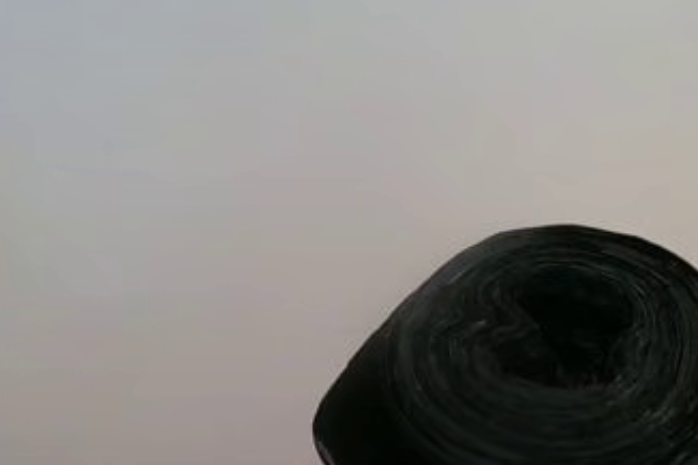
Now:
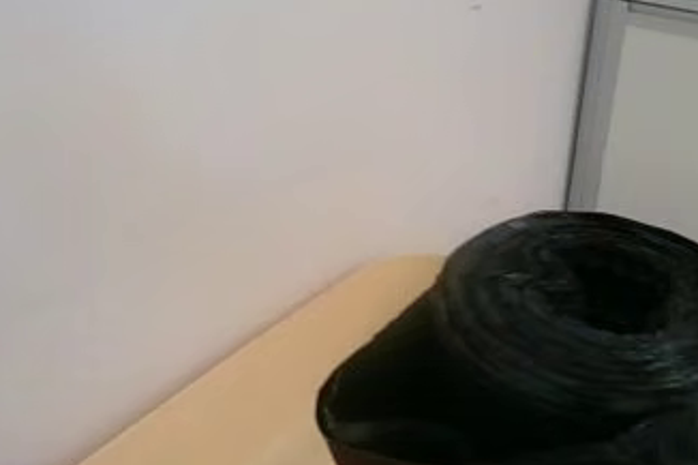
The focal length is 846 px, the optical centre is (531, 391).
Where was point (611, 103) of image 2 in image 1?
out of view
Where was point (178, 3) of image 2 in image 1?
[670, 78]
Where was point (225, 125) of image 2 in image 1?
[666, 188]
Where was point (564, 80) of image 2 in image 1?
out of view
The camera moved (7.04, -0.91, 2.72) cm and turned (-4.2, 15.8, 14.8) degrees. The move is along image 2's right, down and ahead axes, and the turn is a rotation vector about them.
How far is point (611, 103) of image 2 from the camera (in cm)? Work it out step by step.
In image 1: out of view, so can't triangulate
Depth by eye ≈ 87.6 cm
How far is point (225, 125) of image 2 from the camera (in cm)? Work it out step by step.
In image 1: (666, 188)
Lens distortion: small
Corrected for the turn = (666, 188) rotated by (4.2, -15.8, -14.8) degrees = (368, 123)
Parallax in x = 368 - 225 = 143 px
Pixels from centre = 368 - 531 = -163 px
Depth = (focal length · move right - pixels from centre · move ahead) / parallax = (846 · 7.04 - (-163) · 2.72) / 143 = (5955.84 - (-443.36)) / 143 = 6399.2 / 143 = 44.7 cm
